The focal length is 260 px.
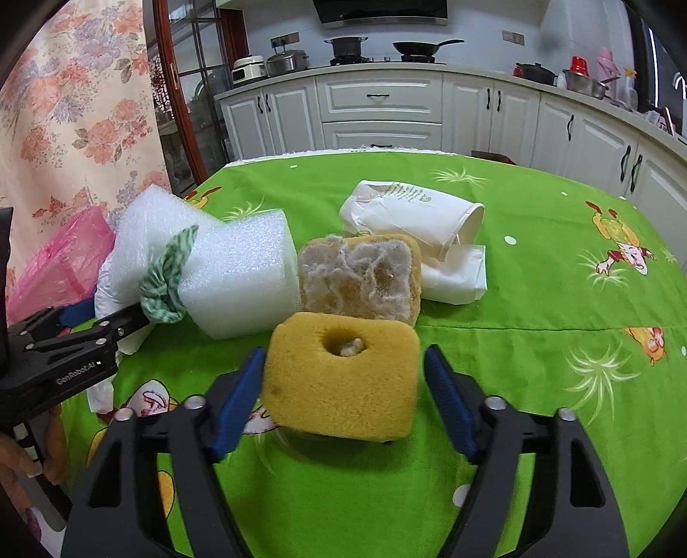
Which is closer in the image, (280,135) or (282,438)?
(282,438)

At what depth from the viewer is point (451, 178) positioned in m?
0.29

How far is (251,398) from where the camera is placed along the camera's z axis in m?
0.09

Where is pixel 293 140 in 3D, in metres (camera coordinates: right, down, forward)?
(-0.346, -0.956, 1.563)

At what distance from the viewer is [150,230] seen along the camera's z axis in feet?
0.40

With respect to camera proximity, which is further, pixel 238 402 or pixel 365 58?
pixel 365 58

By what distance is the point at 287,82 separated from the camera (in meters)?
1.26

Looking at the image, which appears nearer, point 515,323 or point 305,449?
point 305,449

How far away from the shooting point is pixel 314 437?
115mm

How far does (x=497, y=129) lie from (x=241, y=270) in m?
1.62

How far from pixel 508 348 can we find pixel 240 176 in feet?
1.34

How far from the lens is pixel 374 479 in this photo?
0.318 ft

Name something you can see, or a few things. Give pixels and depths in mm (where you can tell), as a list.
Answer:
- wok (419, 46)
- rice cooker (248, 68): 1320 mm

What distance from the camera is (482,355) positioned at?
131 mm

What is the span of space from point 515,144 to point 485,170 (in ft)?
4.42

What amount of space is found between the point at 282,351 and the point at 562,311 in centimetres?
18.3

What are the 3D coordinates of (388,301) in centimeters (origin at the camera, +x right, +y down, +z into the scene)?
(2.1, 0.9, 12.6)

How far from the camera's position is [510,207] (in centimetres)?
23.4
